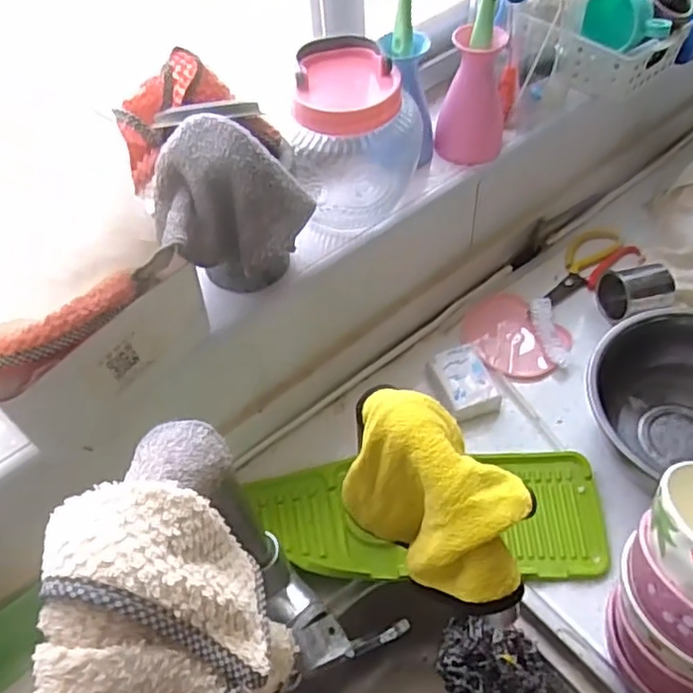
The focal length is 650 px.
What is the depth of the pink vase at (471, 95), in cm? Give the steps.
Edges: (471, 25), (454, 164)
Actual span ≈ 13.6 cm
Span in pixels = √((471 − 454)² + (164 − 25)²) = 140 px
Distance from the camera = focal length × actual span / span in pixels = 650 × 13.6 / 140 = 63.1 cm
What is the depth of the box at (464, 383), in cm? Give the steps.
Edges: (443, 351), (481, 416)
Actual span ≈ 7.8 cm
Span in pixels = √((481 − 443)² + (416 − 351)²) = 75 px
Distance from the camera = focal length × actual span / span in pixels = 650 × 7.8 / 75 = 67.6 cm
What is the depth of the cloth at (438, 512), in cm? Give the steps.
Edges: (356, 430), (523, 587)
Actual span ≈ 13.5 cm
Span in pixels = √((523 − 356)² + (587 − 430)²) = 229 px
Distance from the camera = focal length × actual span / span in pixels = 650 × 13.5 / 229 = 38.3 cm
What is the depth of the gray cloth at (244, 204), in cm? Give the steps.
Edges: (153, 202), (315, 202)
Actual span ≈ 11.3 cm
Span in pixels = 315 − 153 = 162 px
Distance from the camera = focal length × actual span / span in pixels = 650 × 11.3 / 162 = 45.3 cm
